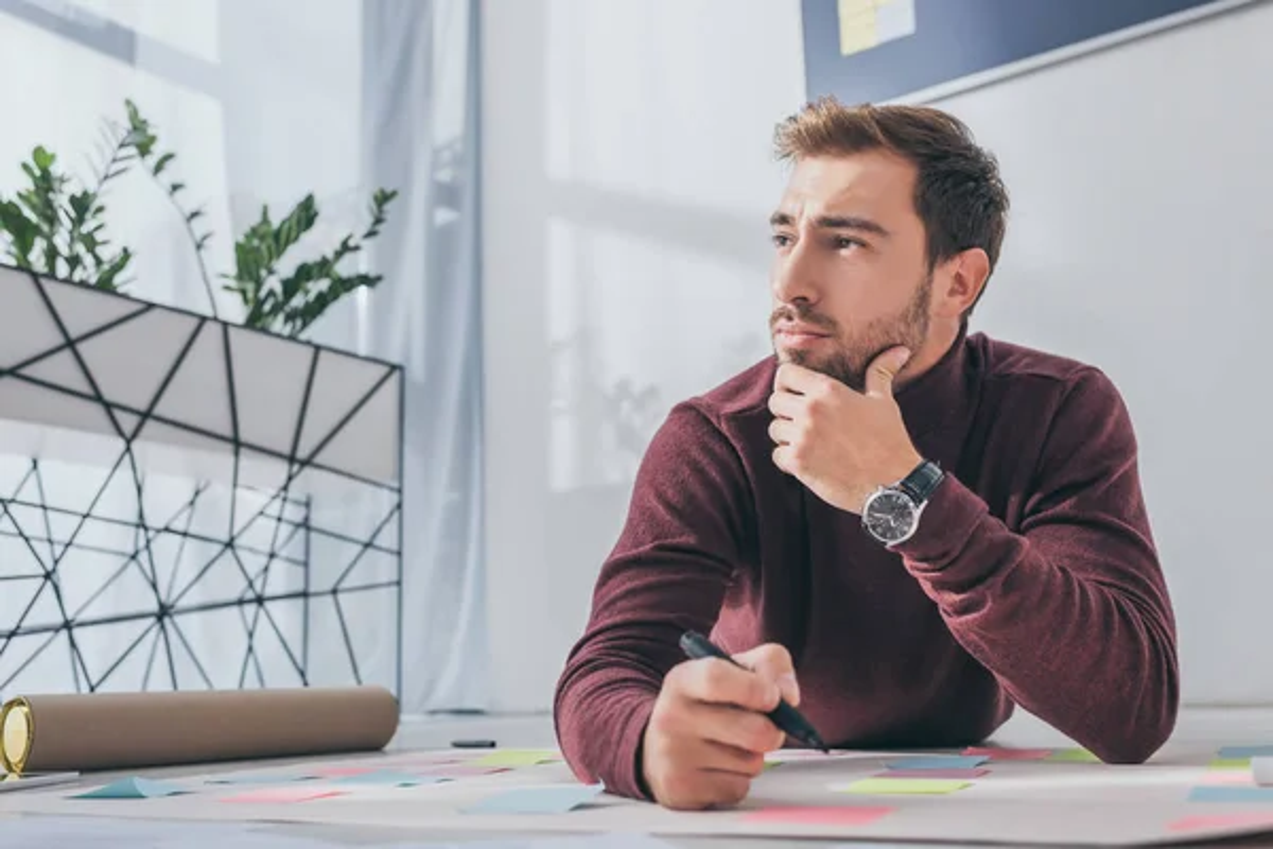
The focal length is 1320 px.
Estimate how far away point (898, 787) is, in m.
0.87
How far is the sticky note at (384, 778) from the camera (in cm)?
117.5
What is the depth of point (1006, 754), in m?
1.18
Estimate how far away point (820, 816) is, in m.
0.73
